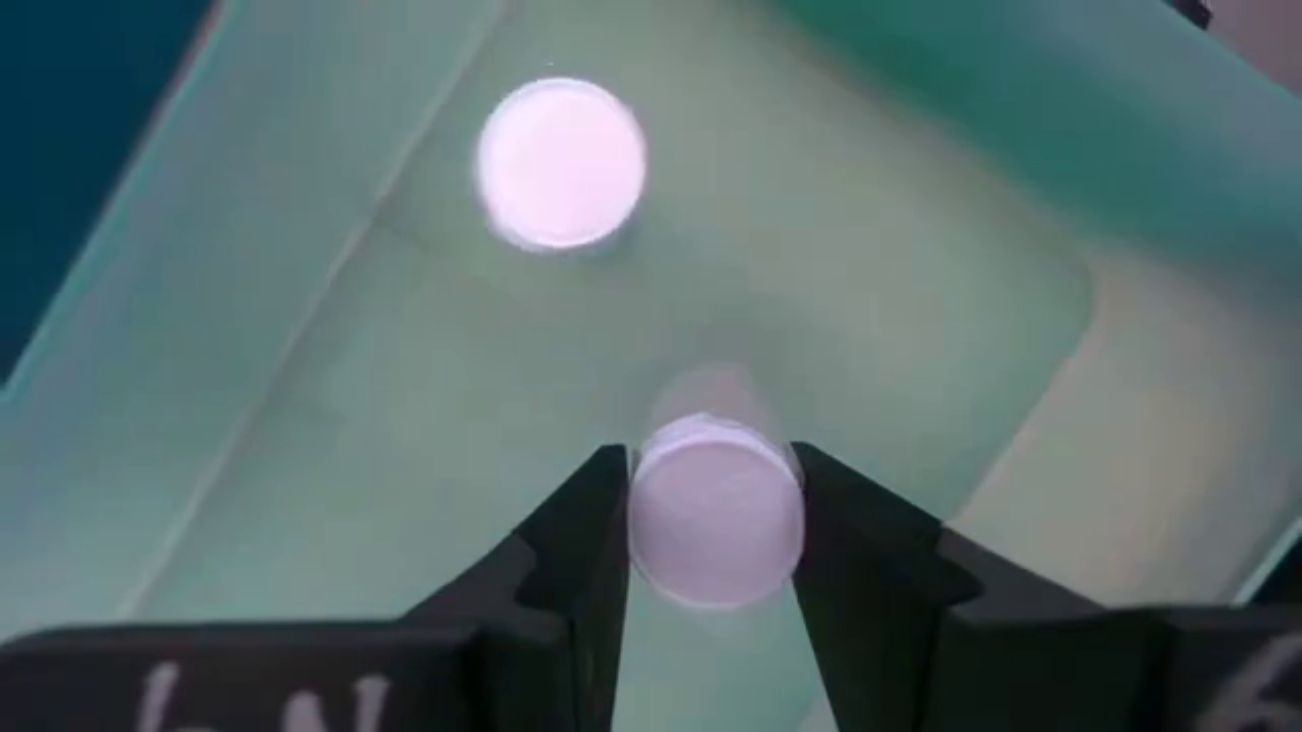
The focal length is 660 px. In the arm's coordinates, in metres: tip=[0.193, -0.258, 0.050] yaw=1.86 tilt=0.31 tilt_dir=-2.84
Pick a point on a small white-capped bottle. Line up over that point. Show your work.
Small white-capped bottle: pixel (711, 507)
Where the gripper would land: (714, 479)
Error right in the picture ~ -0.002 m
Error up in the picture ~ 0.000 m
Picture right, in the arm's axes = (cos(yaw), sin(yaw)) = (cos(1.86), sin(1.86)) = (-0.285, 0.958)
Picture up, in the arm's axes = (-sin(yaw), cos(yaw)) = (-0.958, -0.285)
Move = error right * picture right + error up * picture up = -0.002 * (-0.285, 0.958) + 0.000 * (-0.958, -0.285) = (0.001, -0.002) m
New position = tip + move = (0.193, -0.258) + (0.001, -0.002) = (0.194, -0.260) m
Length of the move = sqrt(0.001**2 + (-0.002)**2) = 0.002 m
Already lined up (within 0.02 m)? 0.002 < 0.02, so yes
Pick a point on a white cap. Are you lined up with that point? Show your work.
White cap: pixel (649, 533)
Where the gripper would land: (714, 479)
Error right in the picture ~ -0.011 m
Error up in the picture ~ -0.004 m
Picture right, in the arm's axes = (cos(yaw), sin(yaw)) = (cos(1.86), sin(1.86)) = (-0.285, 0.958)
Picture up, in the arm's axes = (-sin(yaw), cos(yaw)) = (-0.958, -0.285)
Move = error right * picture right + error up * picture up = -0.011 * (-0.285, 0.958) + (-0.004) * (-0.958, -0.285) = (0.007, -0.009) m
New position = tip + move = (0.193, -0.258) + (0.007, -0.009) = (0.200, -0.267) m
Length of the move = sqrt(0.007**2 + (-0.009)**2) = 0.011 m
Lined up (within 0.02 m)? 0.011 < 0.02, so yes
